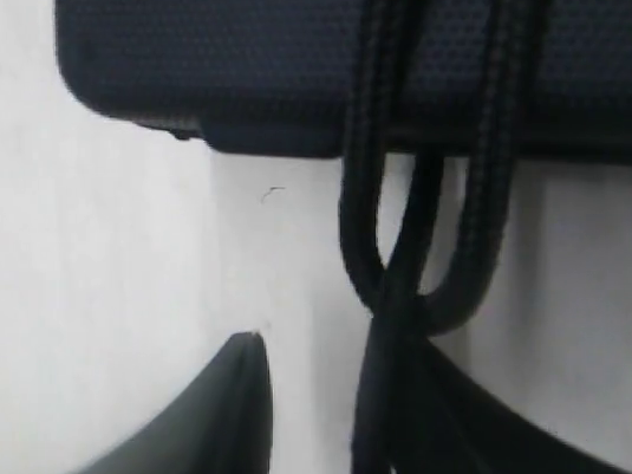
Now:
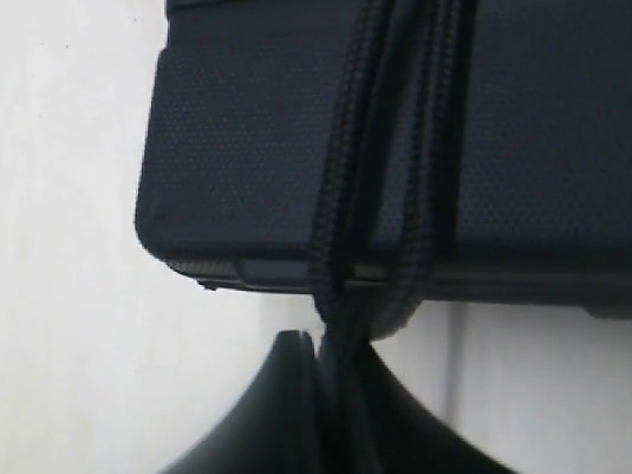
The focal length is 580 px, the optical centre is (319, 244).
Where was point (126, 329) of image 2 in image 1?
[79, 403]
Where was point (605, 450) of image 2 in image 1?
out of view
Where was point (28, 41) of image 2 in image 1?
out of view
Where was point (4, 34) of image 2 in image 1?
out of view
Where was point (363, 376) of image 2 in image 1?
on the gripper
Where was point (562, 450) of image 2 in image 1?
out of view
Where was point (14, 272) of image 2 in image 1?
out of view
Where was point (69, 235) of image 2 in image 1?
out of view
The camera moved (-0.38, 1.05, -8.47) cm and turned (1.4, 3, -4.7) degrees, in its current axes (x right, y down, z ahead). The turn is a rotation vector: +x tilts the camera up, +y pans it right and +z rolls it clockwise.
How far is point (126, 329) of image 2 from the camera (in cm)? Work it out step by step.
In image 1: (79, 403)
Lens distortion: small
Corrected for the turn = (79, 403) rotated by (-1.4, -3, 4.7) degrees = (28, 400)
Disparity in x = 28 - 126 = -98 px
Pixels from centre = 28 - 319 = -291 px
Depth = (focal length * move right - pixels from centre * move ahead) / disparity = (580 * (-0.38) - (-291) * (-8.47)) / (-98) = (-220.4 - 2464.77) / (-98) = -2685.17 / (-98) = 27.4 cm
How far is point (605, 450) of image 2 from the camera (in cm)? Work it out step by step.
In image 1: out of view, so can't triangulate
Depth by eye ~ 21.0 cm
